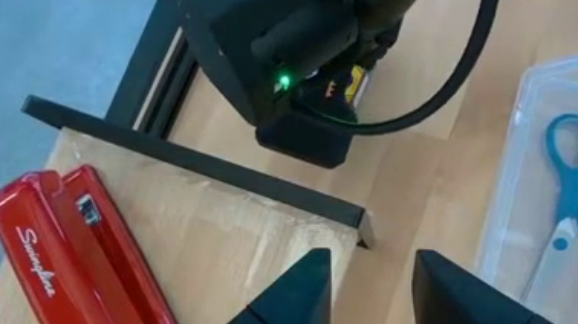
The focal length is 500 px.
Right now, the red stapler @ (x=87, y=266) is 0.178 m from the gripper tips.
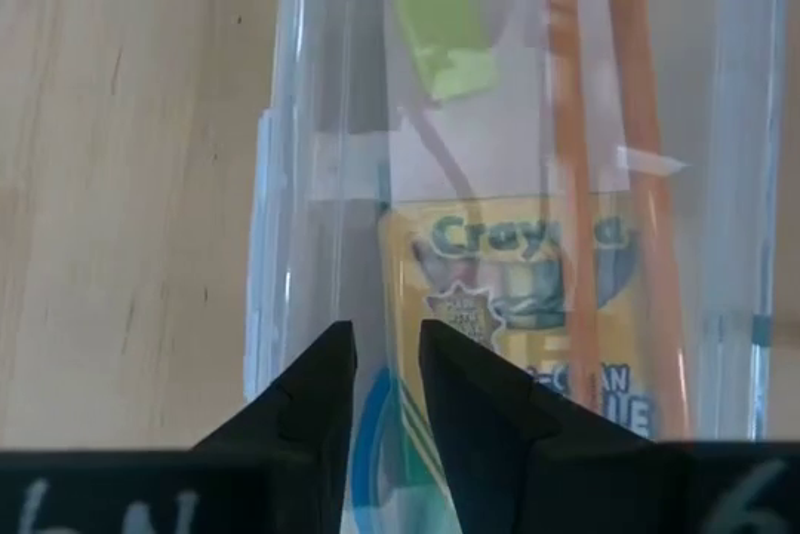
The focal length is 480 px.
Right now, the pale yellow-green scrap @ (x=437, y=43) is 0.101 m from the gripper tips.
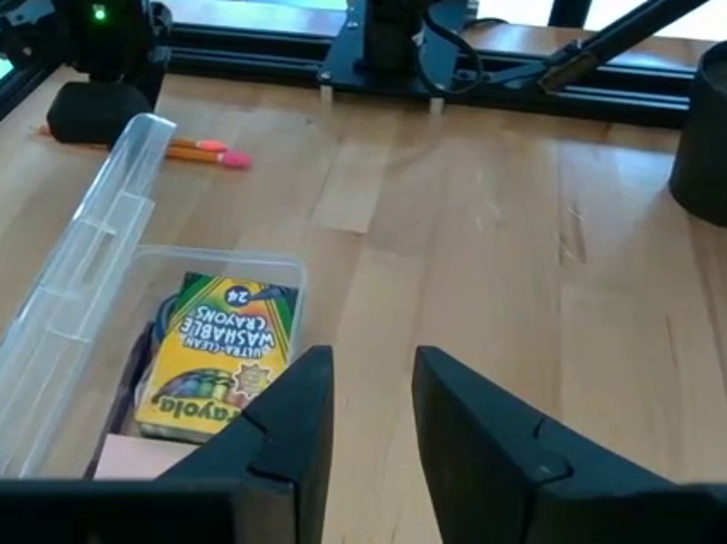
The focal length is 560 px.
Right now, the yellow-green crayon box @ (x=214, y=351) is 0.210 m from the gripper tips.
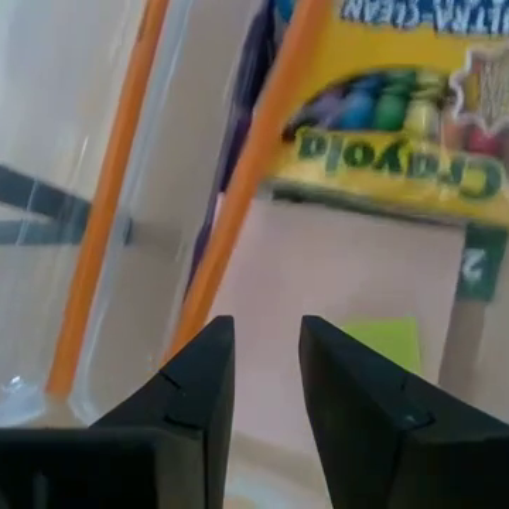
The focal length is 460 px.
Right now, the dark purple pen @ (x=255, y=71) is 0.119 m from the gripper tips.
